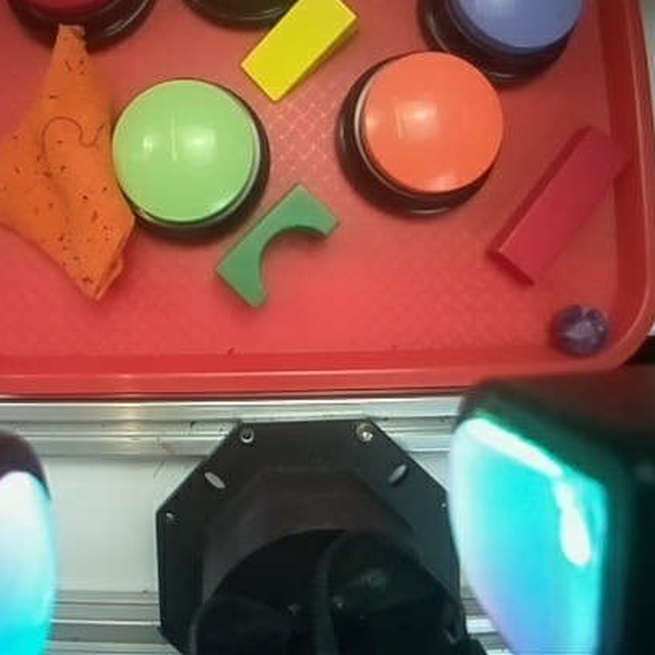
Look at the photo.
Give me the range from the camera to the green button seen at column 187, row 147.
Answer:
It's roughly 25.5 centimeters from the lens.
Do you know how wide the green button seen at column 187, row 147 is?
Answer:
Roughly 7.0 centimeters.
